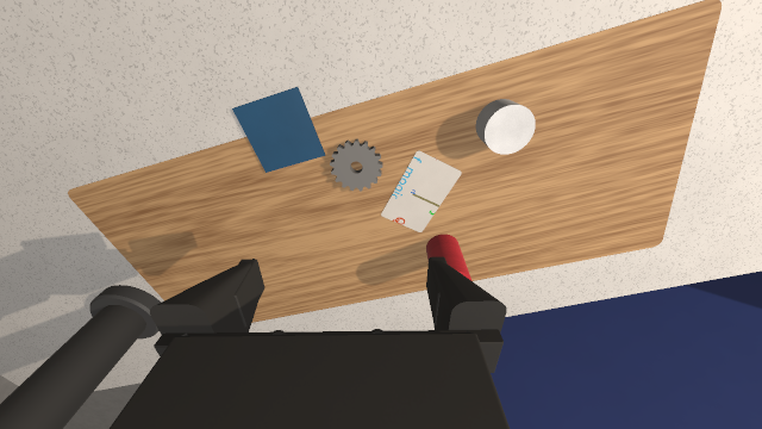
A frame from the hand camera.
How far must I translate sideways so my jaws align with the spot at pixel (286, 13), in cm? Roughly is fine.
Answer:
Looks like 6 cm left.
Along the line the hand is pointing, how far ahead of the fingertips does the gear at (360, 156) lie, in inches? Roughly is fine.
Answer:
6 in more.
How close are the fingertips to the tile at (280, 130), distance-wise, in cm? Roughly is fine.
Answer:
19 cm from the fingertips.
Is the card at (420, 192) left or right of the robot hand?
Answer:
Should be right.
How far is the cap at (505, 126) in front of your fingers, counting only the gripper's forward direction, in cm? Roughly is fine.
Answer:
Looks like 14 cm.
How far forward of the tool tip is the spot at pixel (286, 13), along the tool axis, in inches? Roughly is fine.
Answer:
Looks like 7 in.
